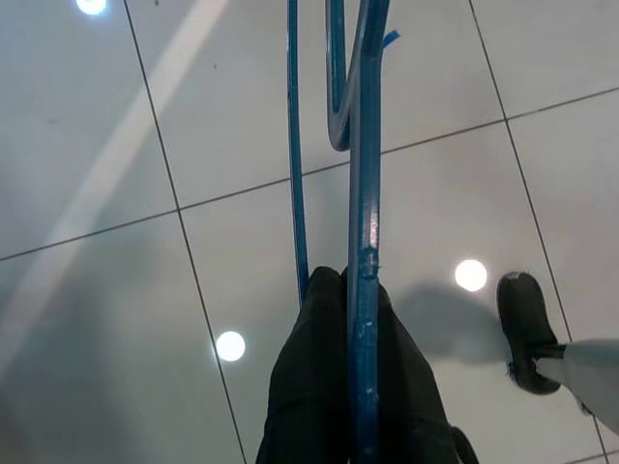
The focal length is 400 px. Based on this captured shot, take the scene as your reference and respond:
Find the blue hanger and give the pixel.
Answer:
(365, 145)

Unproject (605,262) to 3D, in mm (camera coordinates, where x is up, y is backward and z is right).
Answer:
(-53, -652, 500)

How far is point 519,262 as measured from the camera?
657mm

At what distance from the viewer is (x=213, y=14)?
0.71m

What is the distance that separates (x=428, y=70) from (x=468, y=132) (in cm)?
13.0

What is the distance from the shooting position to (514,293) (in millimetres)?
634

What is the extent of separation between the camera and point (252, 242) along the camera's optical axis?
2.258 ft

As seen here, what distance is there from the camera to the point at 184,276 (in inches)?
27.26

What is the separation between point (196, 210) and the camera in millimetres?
696

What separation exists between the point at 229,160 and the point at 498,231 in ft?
1.59

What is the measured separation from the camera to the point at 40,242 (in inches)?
27.96

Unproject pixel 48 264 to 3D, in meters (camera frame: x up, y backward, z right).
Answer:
(-0.061, -0.708, -0.480)

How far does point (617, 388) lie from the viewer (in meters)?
0.39

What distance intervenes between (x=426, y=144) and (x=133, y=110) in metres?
0.53

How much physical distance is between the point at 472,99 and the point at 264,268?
0.47 meters
